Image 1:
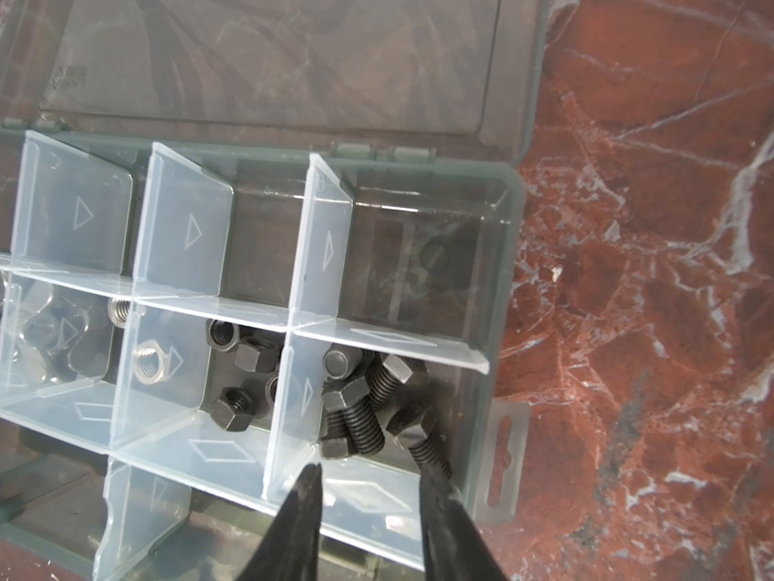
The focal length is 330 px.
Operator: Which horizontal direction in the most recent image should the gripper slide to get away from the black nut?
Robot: right
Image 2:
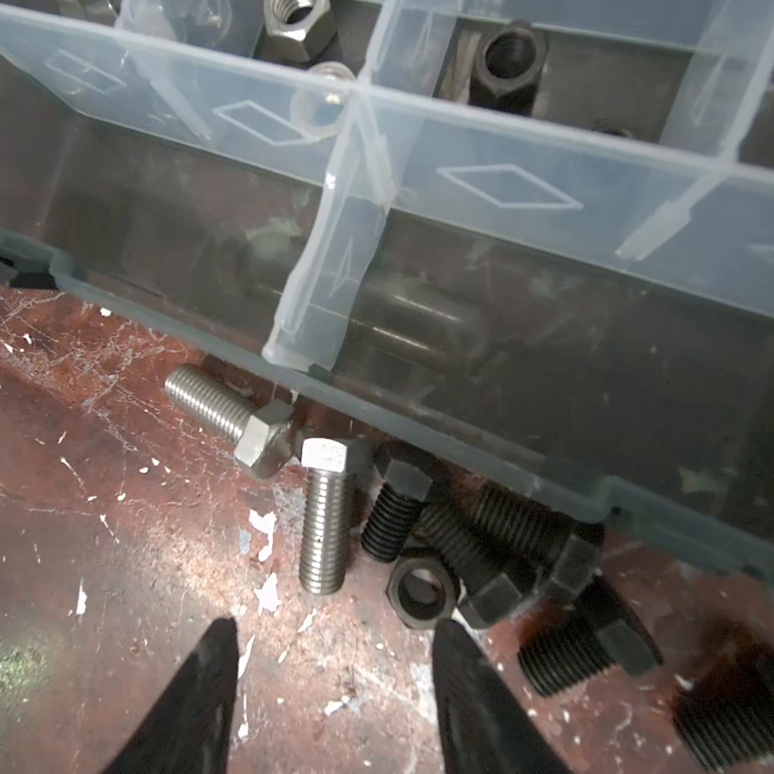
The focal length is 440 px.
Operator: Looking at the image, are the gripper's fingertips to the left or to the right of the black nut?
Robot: left
